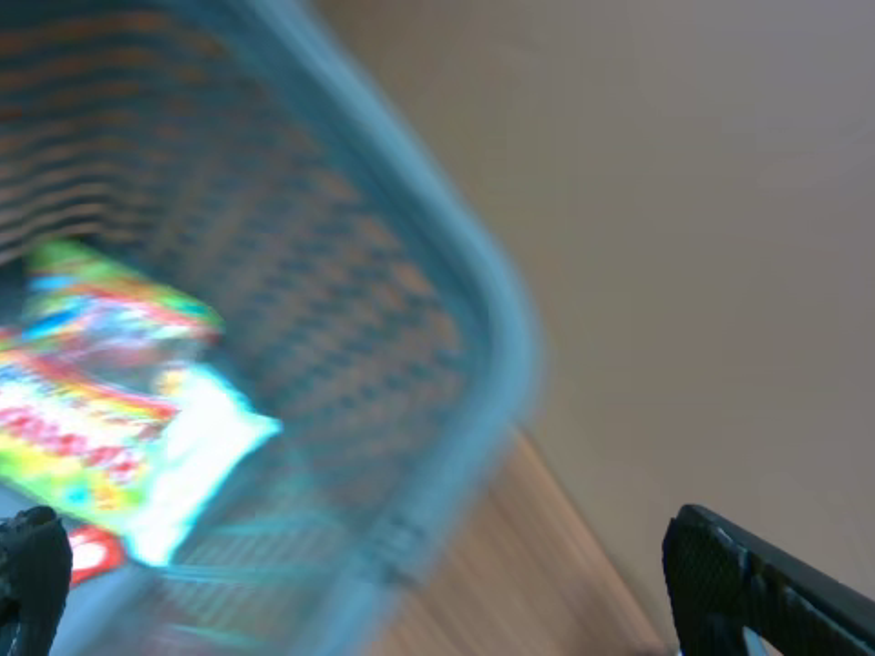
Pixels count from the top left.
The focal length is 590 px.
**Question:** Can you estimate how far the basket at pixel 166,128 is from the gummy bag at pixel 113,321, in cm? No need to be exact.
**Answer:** about 14 centimeters

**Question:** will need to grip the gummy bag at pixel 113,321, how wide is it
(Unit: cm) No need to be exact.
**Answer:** about 12 centimeters

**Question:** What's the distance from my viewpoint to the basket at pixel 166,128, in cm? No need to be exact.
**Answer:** about 37 centimeters

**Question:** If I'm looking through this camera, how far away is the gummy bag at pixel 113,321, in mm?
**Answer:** about 420 millimeters

